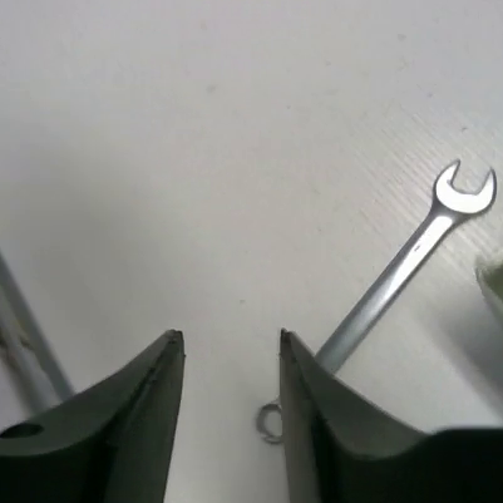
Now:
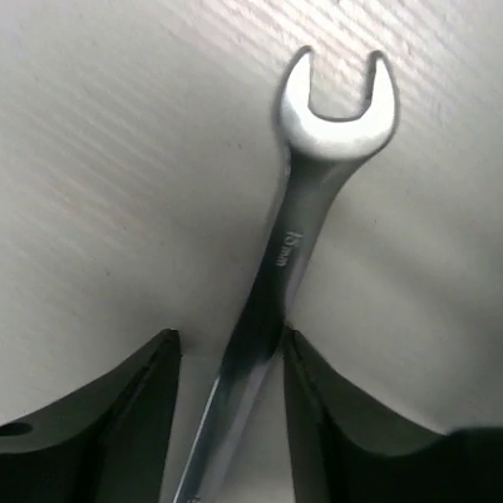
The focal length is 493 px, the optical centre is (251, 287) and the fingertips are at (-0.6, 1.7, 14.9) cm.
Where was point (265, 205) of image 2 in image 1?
[416, 225]
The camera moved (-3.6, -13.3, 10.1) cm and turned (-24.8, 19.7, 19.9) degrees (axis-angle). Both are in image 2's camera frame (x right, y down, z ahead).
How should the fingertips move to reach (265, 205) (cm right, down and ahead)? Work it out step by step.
Same point in image 1: (416, 225)
Lens distortion: small
Without the rotation = (416, 225) rotated by (24.8, -19.7, -19.9) degrees = (179, -41)
Parallax in y = -41 − 205 = -246 px
Pixels from centre = -41 − 287 = -328 px
Depth = (focal length × move down − pixels from centre × move ahead) / parallax = (493 × (-13.3) − (-328) × 10.1) / (-246) = (-6556.9 − (-3312.8)) / (-246) = -3244.1 / (-246) = 13.2 cm
Right of the camera = (x − centre x) × depth / focal length = (265 − 251) × 13.2 / 493 = 0.4 cm
Down from the camera = (y − centre y) × depth / focal length = (205 − 287) × 13.2 / 493 = -2.2 cm
From the fingertips = (right, down, depth) − fingertips = (0.4, -2.2, 13.2) − (-0.6, 1.7, 14.9) = (1.0, -3.9, -1.7) cm
Between the fingers? no
